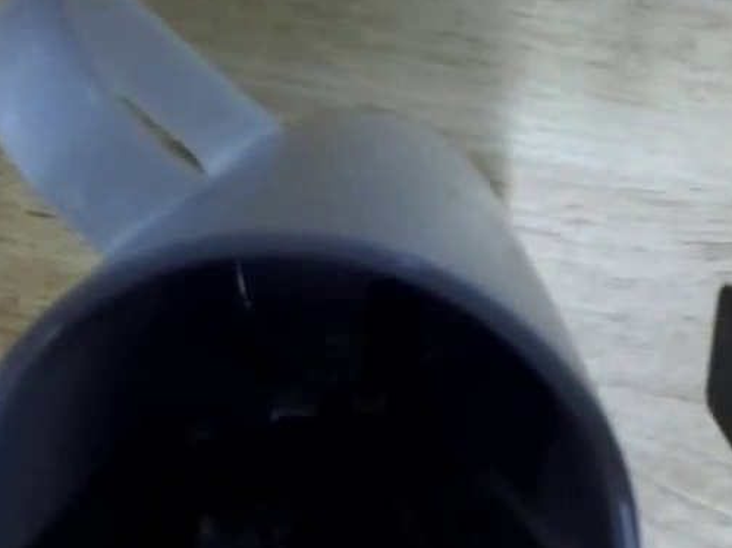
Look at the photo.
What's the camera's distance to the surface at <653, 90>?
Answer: 23 centimetres
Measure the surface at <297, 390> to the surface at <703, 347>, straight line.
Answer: 10 centimetres
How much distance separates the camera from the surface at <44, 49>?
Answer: 14 centimetres
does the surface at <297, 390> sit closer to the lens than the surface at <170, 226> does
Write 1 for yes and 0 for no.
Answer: 0
